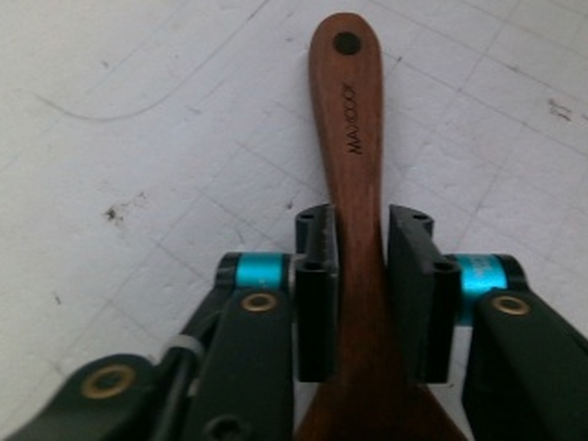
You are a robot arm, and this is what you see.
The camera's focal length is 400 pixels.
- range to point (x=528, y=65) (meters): 0.135
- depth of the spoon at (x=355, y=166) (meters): 0.098
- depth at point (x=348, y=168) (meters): 0.098
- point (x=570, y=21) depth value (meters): 0.141
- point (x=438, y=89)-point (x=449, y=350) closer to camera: point (x=449, y=350)
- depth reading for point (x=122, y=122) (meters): 0.134
